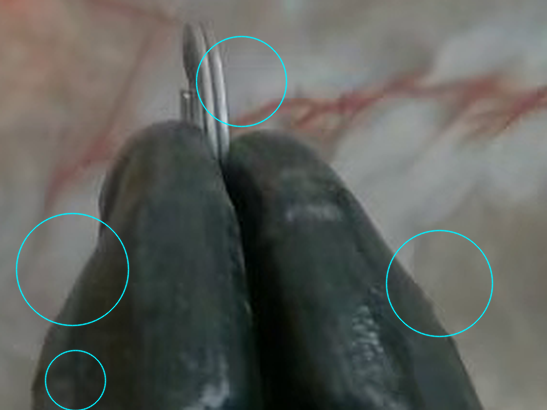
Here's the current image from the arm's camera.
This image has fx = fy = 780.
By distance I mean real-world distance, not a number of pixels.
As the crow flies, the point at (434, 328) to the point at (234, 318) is 0.017 metres.
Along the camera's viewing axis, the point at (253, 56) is 0.202 metres out.
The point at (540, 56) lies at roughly 0.234 metres from the camera.
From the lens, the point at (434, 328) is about 0.067 metres away.
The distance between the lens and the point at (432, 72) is 0.224 metres.
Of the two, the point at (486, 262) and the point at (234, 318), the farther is the point at (486, 262).
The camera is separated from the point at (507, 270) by 0.273 metres.
